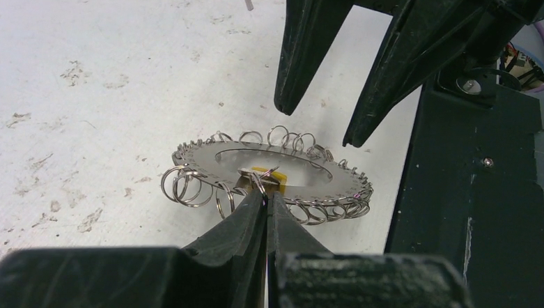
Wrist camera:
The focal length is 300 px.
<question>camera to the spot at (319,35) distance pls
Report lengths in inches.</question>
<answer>5.7</answer>
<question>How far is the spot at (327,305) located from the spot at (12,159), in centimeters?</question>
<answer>32.6</answer>
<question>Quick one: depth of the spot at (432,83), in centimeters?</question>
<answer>36.1</answer>
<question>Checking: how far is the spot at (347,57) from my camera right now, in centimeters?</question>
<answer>37.4</answer>
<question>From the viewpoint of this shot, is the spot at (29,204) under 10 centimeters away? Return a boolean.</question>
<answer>false</answer>
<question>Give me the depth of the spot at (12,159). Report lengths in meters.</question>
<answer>0.261</answer>
